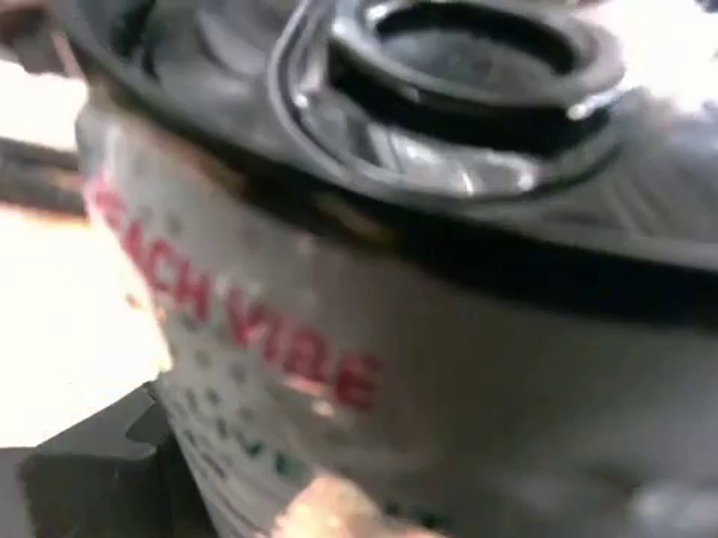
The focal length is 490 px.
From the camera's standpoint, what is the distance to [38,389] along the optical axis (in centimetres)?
34.5

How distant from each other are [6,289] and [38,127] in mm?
190

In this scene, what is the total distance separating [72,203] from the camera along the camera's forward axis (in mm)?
430

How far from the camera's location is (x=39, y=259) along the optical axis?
0.400 meters

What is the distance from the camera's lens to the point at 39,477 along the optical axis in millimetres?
36

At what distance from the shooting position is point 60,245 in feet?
1.362

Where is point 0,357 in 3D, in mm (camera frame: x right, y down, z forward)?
(-268, 67, 346)

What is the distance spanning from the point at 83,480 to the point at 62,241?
45.1cm

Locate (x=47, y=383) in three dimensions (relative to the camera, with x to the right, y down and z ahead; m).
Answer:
(-0.234, 0.086, 0.350)

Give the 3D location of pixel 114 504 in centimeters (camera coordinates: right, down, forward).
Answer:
(-2.3, 2.3, 4.5)

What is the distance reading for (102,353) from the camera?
379 millimetres

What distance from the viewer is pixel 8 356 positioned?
0.349 m

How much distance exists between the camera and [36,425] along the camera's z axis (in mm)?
332

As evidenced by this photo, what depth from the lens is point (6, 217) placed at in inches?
16.14
